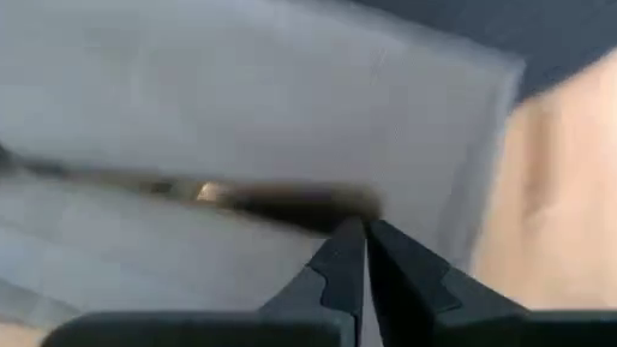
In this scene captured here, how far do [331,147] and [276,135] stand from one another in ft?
0.059

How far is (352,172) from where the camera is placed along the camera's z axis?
123mm

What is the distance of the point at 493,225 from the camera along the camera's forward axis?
0.411 feet

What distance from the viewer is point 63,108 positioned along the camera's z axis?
0.409ft

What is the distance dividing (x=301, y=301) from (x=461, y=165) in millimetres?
82

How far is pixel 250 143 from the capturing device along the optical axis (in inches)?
4.87

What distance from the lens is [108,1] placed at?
0.121 meters

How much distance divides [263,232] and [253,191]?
1.3 cm

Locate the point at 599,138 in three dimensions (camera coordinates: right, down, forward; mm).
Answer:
(106, -13, 133)

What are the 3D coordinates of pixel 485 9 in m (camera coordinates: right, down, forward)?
(0.063, -0.058, 0.133)

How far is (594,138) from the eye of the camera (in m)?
0.133

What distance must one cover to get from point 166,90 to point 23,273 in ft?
0.232

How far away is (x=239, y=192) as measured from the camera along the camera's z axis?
0.123m

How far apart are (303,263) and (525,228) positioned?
2.96 inches

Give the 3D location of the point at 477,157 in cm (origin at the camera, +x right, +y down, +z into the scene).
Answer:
(5.4, -0.5, 12.2)

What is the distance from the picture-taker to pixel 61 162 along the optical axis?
0.126 metres

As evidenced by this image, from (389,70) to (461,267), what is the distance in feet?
0.222

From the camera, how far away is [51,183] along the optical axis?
0.126m
